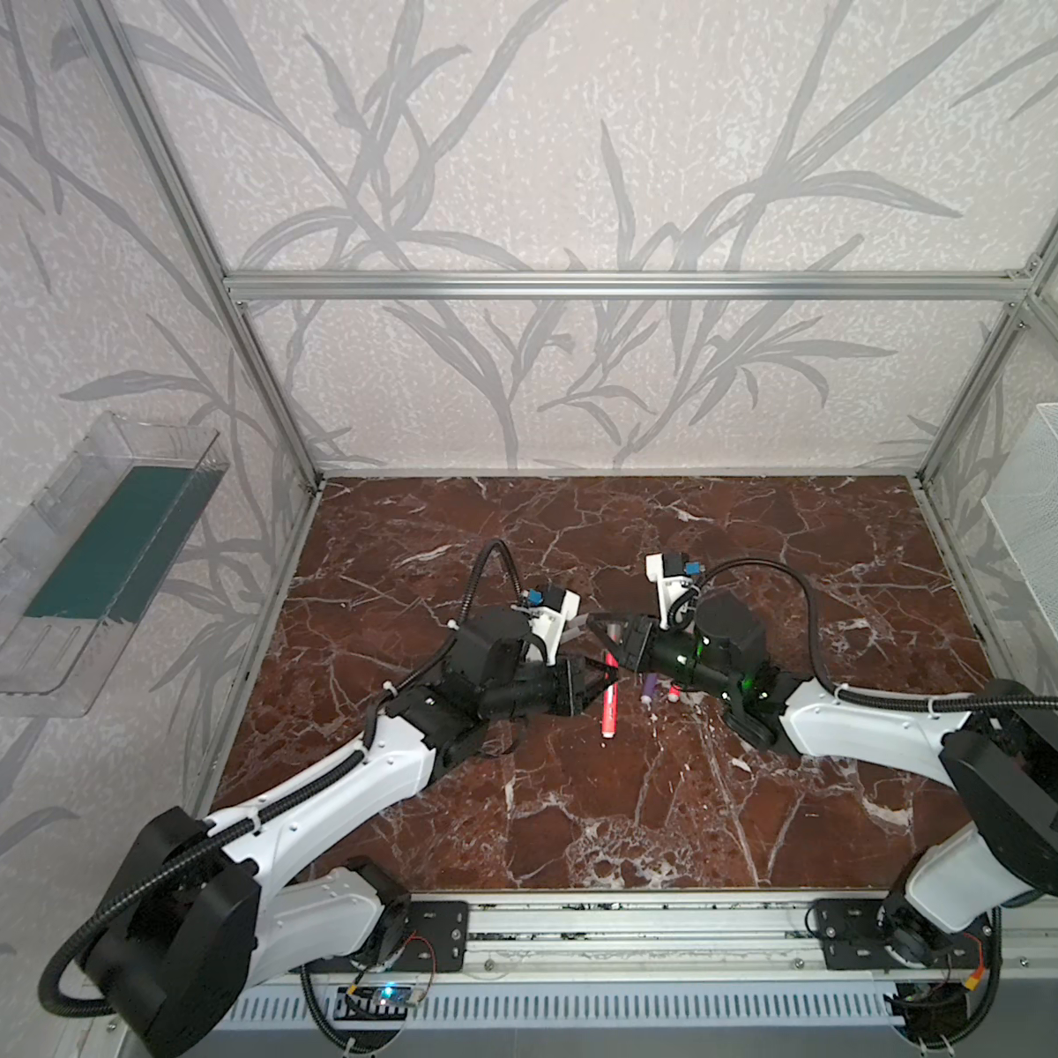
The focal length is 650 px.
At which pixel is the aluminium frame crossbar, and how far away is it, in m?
(246, 288), 0.953 m
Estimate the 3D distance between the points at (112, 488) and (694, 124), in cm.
84.1
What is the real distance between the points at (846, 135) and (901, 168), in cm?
9.3
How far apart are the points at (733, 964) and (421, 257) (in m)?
1.01
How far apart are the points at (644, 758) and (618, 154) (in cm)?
80.8
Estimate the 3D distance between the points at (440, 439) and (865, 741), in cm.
91.1
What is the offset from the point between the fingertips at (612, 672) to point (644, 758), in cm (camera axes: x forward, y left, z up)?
9.5, -4.8, -13.9
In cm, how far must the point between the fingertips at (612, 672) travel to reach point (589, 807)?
19.8
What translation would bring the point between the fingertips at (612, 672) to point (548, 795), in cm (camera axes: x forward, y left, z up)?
6.5, 8.2, -17.8
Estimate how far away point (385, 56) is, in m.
0.77
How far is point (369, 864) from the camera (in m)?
0.69
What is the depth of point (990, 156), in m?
0.85
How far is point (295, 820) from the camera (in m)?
0.47
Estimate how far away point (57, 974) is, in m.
0.39
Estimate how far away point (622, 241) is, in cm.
93.9
